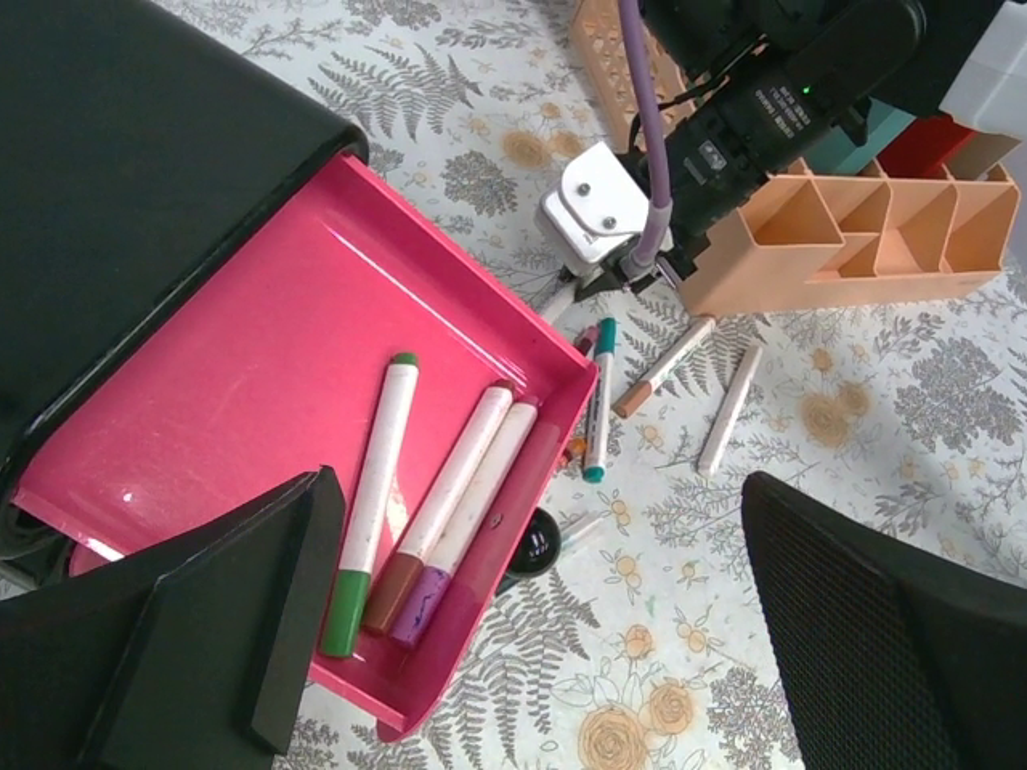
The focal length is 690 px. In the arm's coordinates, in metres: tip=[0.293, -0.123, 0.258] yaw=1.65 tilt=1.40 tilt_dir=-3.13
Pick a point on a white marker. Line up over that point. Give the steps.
White marker: at (740, 385)
Spot straight below the gripper: (425, 608)
Gap right in the picture ≈ 0.233 m
Gap up in the picture ≈ 0.195 m
Picture right, in the arm's axes = (cos(yaw), sin(yaw)) = (cos(1.65), sin(1.65)) = (-0.079, 0.997)
Picture up, in the arm's axes = (-sin(yaw), cos(yaw)) = (-0.997, -0.079)
Move = gap right × picture right + gap up × picture up = 0.233 × (-0.079, 0.997) + 0.195 × (-0.997, -0.079) = (-0.213, 0.217) m
Target = tip + move = (0.293, -0.123) + (-0.213, 0.217) = (0.080, 0.094) m
Length of the move = √((-0.213)² + 0.217²) = 0.304 m
Lined up before moving (within 0.02 m)? 0.304 ≥ 0.02, so no
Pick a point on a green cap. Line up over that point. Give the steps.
Green cap: at (352, 581)
Spot straight below the gripper: (425, 608)
Gap right in the picture ≈ -0.029 m
Gap up in the picture ≈ 0.006 m
Picture right, in the arm's axes = (cos(yaw), sin(yaw)) = (cos(1.65), sin(1.65)) = (-0.079, 0.997)
Picture up, in the arm's axes = (-sin(yaw), cos(yaw)) = (-0.997, -0.079)
Move = gap right × picture right + gap up × picture up = -0.029 × (-0.079, 0.997) + 0.006 × (-0.997, -0.079) = (-0.004, -0.029) m
Target = tip + move = (0.293, -0.123) + (-0.004, -0.029) = (0.289, -0.152) m
Length of the move = √((-0.004)² + (-0.029)²) = 0.029 m
Lined up before moving (within 0.02 m)? 0.029 ≥ 0.02, so no
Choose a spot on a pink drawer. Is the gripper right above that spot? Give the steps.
Pink drawer: at (235, 408)
Spot straight below the gripper: (425, 608)
Gap right in the picture ≈ -0.079 m
Gap up in the picture ≈ 0.062 m
Picture right, in the arm's axes = (cos(yaw), sin(yaw)) = (cos(1.65), sin(1.65)) = (-0.079, 0.997)
Picture up, in the arm's axes = (-sin(yaw), cos(yaw)) = (-0.997, -0.079)
Move = gap right × picture right + gap up × picture up = -0.079 × (-0.079, 0.997) + 0.062 × (-0.997, -0.079) = (-0.056, -0.084) m
Target = tip + move = (0.293, -0.123) + (-0.056, -0.084) = (0.237, -0.207) m
Length of the move = √((-0.056)² + (-0.084)²) = 0.101 m
Lined up (within 0.02 m)? 0.101 ≥ 0.02, so no
